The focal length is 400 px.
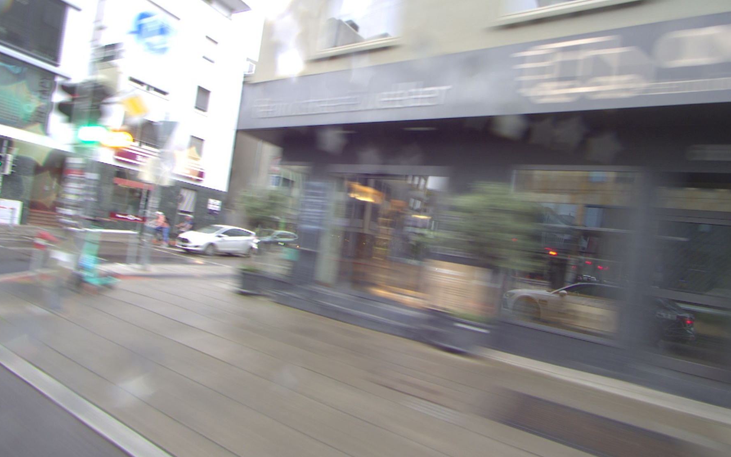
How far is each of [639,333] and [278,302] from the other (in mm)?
5890

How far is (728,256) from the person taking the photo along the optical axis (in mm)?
7134

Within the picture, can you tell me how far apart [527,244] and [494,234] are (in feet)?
1.52

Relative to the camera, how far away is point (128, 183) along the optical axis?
78.2ft

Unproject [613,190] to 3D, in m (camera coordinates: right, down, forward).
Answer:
(5.13, -0.75, 8.32)

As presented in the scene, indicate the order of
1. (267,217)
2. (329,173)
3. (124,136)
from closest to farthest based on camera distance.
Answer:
(267,217), (329,173), (124,136)

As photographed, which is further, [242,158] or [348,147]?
[242,158]

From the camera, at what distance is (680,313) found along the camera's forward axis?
28.8 feet

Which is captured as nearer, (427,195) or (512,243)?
(512,243)

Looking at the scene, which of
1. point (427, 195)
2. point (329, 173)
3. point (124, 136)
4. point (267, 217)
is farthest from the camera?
point (124, 136)

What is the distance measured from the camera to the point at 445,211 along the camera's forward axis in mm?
6913

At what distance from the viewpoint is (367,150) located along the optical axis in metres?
8.03

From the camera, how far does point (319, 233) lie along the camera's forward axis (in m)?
8.45

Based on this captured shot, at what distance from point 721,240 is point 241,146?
1242 inches

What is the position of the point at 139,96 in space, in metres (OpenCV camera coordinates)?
(-3.10, -1.73, 5.61)

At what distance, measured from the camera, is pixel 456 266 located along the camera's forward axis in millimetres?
6688

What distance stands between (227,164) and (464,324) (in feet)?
88.9

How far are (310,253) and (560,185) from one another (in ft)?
18.8

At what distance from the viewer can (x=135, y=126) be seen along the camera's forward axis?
5565 millimetres

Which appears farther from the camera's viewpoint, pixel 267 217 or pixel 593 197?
pixel 593 197

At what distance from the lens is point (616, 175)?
5.74 meters

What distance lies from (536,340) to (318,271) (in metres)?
4.36

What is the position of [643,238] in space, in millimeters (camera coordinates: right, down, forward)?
(3685, 127, 5310)
